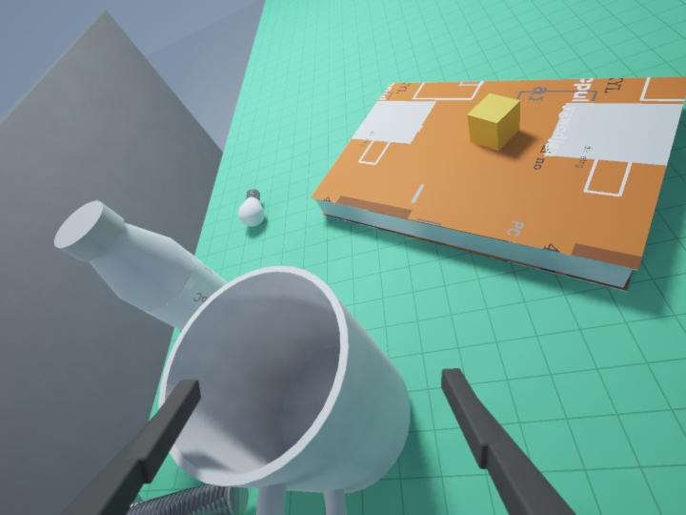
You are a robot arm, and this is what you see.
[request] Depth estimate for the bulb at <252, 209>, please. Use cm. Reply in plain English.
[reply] The distance from the camera to the bulb at <252, 209> is 33.5 centimetres.
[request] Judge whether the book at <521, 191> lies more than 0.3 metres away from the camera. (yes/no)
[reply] no
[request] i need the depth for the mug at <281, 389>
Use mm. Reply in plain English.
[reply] The mug at <281, 389> appears at a camera distance of 232 millimetres.
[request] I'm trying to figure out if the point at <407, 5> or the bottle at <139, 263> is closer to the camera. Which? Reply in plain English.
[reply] Of the point at <407, 5> and the bottle at <139, 263>, the camera is closer to the bottle at <139, 263>.
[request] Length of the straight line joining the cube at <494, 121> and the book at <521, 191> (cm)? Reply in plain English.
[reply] The cube at <494, 121> and the book at <521, 191> sit about 5.2 centimetres from each other.
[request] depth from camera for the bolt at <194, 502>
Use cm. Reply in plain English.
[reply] The estimated depth of the bolt at <194, 502> from the camera is 19.7 centimetres.
